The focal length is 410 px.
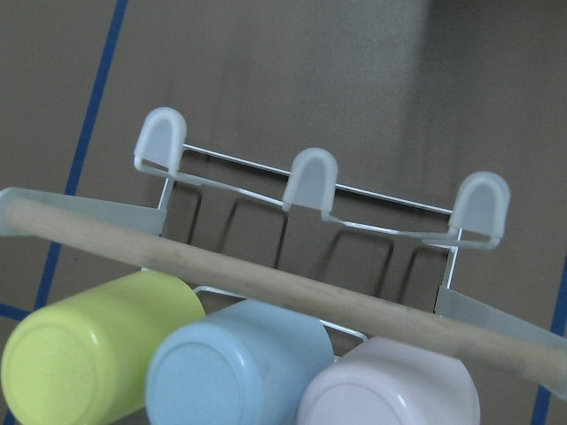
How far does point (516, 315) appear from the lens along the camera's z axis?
307mm

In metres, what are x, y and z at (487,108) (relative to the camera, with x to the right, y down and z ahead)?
(0.159, -0.080, 0.320)

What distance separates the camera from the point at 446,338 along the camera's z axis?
14.4 centimetres

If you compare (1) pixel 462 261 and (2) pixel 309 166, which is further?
(1) pixel 462 261

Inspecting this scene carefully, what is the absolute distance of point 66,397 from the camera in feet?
0.554

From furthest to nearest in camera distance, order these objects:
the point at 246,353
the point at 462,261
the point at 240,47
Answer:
1. the point at 240,47
2. the point at 462,261
3. the point at 246,353

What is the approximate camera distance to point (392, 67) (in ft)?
1.078

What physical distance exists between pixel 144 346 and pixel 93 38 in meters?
0.287

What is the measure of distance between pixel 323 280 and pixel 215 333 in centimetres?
16.0

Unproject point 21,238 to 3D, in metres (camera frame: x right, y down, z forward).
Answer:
(-0.223, 0.023, 0.346)

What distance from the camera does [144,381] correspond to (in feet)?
0.610

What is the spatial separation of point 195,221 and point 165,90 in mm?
114

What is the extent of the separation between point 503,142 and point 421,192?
0.244ft

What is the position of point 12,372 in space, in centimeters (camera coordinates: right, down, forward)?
(-11.7, 7.0, 17.6)

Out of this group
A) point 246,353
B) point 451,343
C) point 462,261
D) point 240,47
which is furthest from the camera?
point 240,47

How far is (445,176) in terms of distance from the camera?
319 millimetres

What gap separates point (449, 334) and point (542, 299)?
0.213 m

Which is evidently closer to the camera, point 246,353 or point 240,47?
point 246,353

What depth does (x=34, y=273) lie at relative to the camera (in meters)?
0.343

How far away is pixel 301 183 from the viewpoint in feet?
0.558

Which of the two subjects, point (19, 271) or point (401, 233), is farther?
point (19, 271)

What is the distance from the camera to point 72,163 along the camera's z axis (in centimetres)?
34.7

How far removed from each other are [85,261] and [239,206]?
0.450ft
